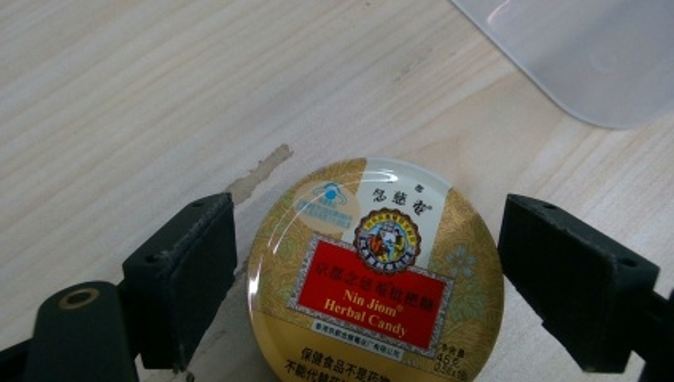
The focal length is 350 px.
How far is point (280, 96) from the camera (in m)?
0.131
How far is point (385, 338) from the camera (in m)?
0.089
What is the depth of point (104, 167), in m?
0.125
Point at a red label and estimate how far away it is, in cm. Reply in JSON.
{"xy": [390, 304], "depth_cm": 9.1}
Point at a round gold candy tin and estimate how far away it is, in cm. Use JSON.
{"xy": [375, 276], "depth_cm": 9.2}
